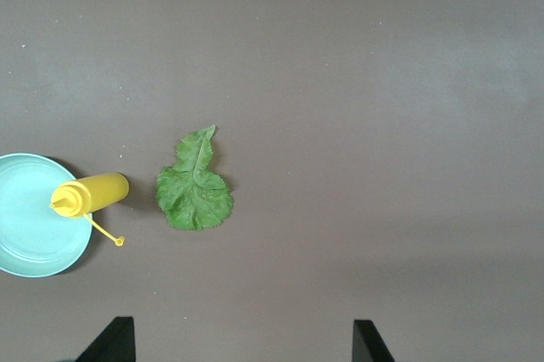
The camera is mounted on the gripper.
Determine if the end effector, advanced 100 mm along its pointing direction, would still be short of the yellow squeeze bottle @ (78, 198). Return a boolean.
true

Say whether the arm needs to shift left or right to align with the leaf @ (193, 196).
left

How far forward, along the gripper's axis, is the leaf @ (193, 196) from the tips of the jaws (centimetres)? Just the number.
43.5

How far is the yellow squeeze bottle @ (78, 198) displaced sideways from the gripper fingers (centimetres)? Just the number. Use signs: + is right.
-22.1

